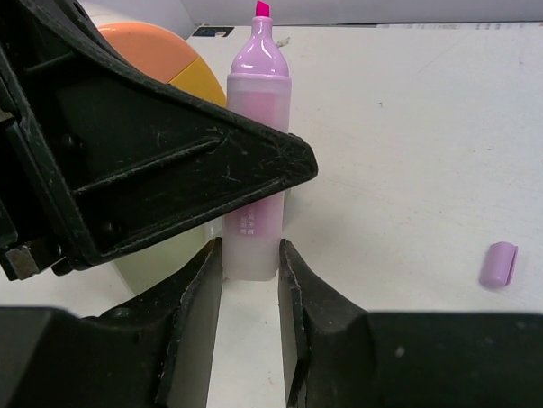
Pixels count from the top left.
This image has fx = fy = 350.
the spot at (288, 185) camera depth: 4.9 in
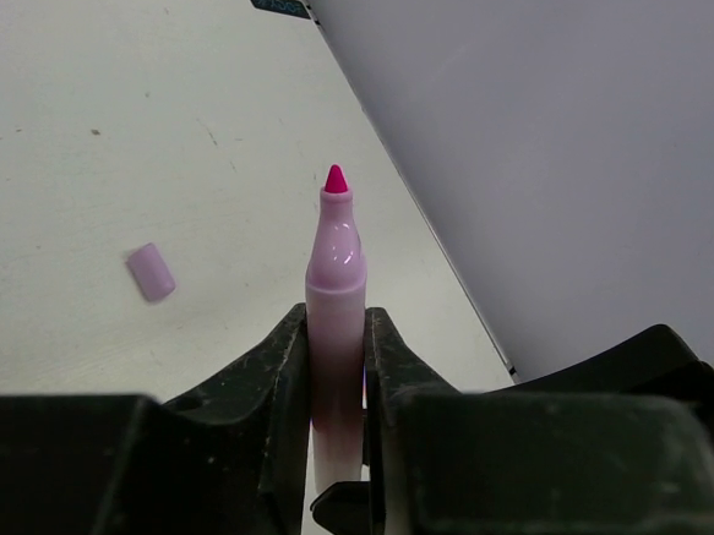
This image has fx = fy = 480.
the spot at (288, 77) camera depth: 23.8 in
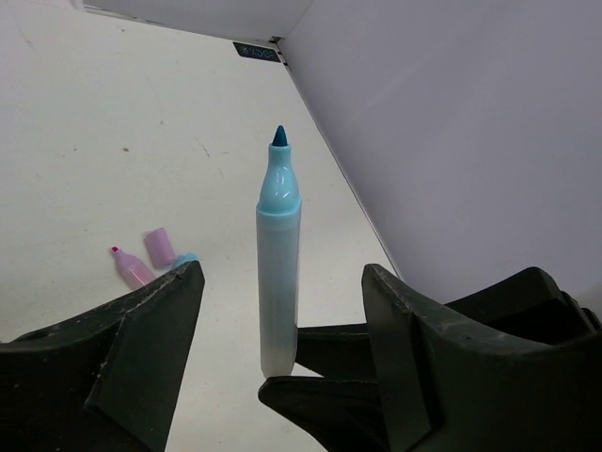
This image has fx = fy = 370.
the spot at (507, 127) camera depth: 22.1 in
